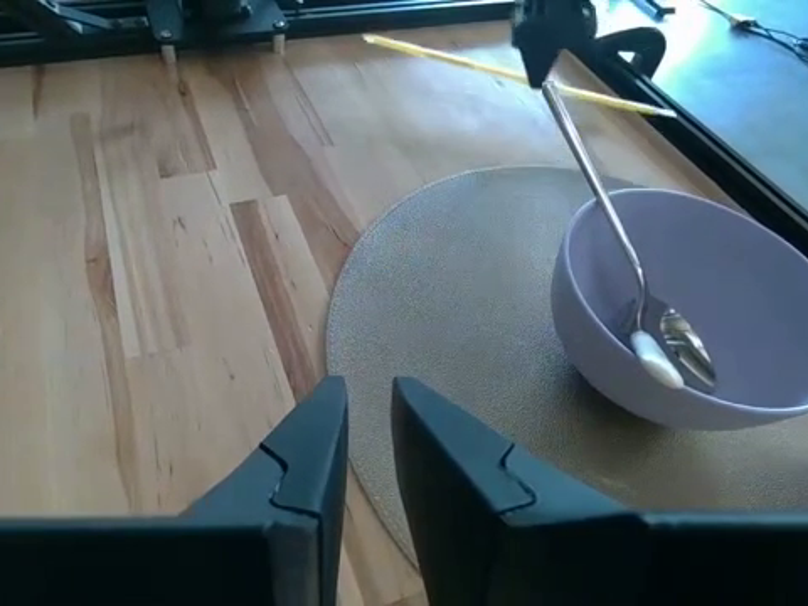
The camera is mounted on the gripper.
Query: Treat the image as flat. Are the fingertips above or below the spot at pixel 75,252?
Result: below
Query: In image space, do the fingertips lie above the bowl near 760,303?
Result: no
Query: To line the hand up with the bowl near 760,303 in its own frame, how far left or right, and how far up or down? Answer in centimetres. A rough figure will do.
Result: 25 centimetres right, then 6 centimetres down
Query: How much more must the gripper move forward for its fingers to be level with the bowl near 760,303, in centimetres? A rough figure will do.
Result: 20 centimetres
